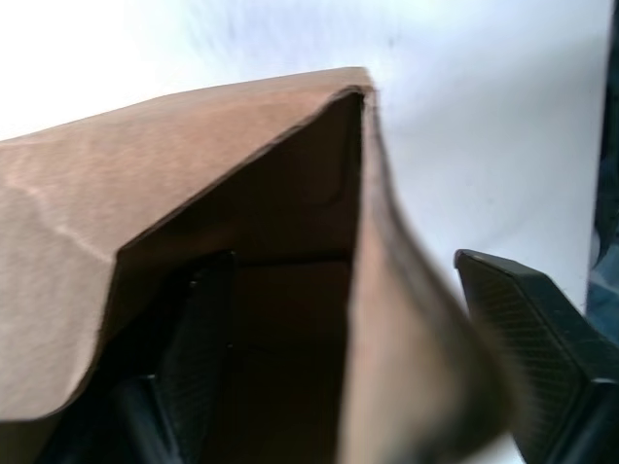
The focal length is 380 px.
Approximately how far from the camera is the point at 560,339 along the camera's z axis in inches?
2.45

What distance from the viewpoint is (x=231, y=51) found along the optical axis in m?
0.135

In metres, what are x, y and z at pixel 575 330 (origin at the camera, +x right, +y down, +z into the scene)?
(0.045, 0.016, 0.063)

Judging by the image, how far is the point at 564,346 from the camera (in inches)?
2.41

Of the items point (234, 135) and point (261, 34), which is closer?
point (234, 135)

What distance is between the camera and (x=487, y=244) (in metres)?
0.179

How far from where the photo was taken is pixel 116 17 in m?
0.126

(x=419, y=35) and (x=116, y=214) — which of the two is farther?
(x=419, y=35)

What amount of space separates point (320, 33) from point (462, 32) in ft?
0.199

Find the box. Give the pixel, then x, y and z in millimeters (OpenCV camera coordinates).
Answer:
(144, 212), at (-25, -3, 57)

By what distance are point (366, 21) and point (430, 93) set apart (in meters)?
0.038

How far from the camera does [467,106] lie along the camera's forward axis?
16.3 cm

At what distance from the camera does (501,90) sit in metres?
0.165

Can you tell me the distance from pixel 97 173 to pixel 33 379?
3.1cm

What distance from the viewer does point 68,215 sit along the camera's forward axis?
2.24 inches

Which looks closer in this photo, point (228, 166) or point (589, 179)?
point (228, 166)

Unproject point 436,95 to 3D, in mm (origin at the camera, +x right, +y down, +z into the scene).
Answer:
(52, -56, 157)

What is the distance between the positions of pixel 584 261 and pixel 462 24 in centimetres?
13.5
